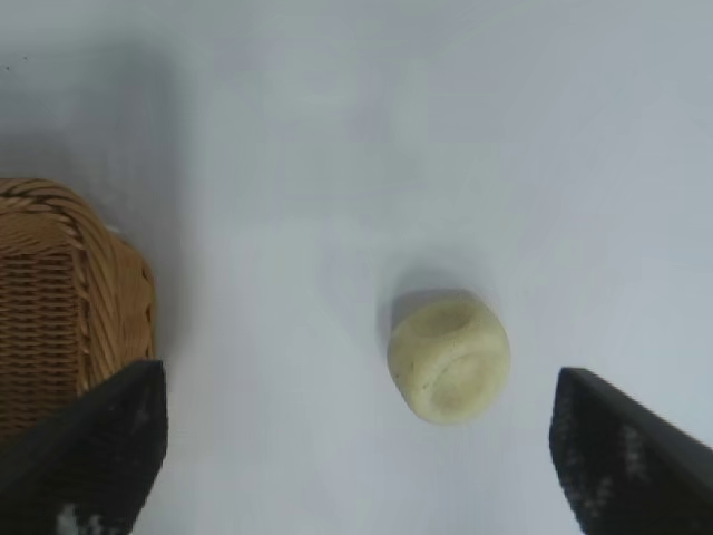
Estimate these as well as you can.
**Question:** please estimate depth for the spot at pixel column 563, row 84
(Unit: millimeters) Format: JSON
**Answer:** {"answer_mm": 281}

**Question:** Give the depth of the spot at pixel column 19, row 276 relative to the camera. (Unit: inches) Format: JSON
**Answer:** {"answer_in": 13.6}

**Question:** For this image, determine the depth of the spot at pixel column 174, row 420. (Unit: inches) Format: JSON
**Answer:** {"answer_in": 12.9}

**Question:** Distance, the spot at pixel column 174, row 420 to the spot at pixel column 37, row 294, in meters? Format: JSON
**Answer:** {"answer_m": 0.113}

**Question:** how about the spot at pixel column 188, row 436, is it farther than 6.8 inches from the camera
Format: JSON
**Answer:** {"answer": true}

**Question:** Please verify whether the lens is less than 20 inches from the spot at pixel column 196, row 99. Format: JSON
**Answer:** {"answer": true}

